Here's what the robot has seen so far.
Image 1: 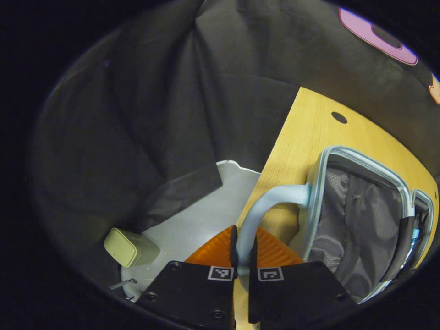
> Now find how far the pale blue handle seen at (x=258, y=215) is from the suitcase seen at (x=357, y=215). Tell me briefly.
Around 0.149 m.
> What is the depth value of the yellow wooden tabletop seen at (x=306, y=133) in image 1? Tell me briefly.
The depth is 0.251 m.
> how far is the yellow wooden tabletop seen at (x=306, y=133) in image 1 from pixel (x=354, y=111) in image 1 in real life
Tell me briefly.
0.339 m or so.
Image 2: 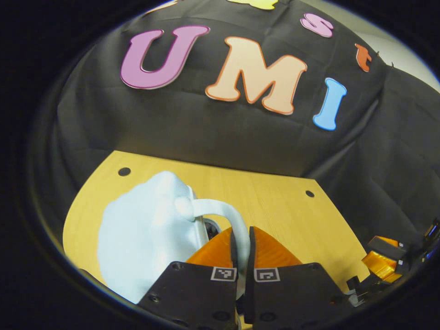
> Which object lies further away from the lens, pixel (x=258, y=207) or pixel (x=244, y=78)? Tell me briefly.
Pixel (x=258, y=207) is farther.
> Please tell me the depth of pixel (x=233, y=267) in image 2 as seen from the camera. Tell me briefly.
Pixel (x=233, y=267) in image 2 sits about 0.070 m away.
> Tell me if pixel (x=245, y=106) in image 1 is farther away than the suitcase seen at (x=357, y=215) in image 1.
Yes.
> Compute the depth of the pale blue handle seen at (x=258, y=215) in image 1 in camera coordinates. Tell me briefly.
0.118 m or so.
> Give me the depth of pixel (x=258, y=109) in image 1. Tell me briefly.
It's 0.543 m away.
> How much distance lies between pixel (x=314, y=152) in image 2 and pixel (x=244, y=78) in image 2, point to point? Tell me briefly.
My estimate is 0.563 m.
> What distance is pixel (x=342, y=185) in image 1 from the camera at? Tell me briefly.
I'd say 0.147 m.
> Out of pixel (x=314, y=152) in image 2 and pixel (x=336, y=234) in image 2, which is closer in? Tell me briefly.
Pixel (x=336, y=234) in image 2 is in front.
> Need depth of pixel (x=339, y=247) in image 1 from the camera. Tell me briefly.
Pixel (x=339, y=247) in image 1 sits about 0.097 m away.
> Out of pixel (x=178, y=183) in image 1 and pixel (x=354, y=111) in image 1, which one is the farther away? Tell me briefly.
The farther one is pixel (x=178, y=183) in image 1.
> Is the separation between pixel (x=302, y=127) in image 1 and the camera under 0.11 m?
No.
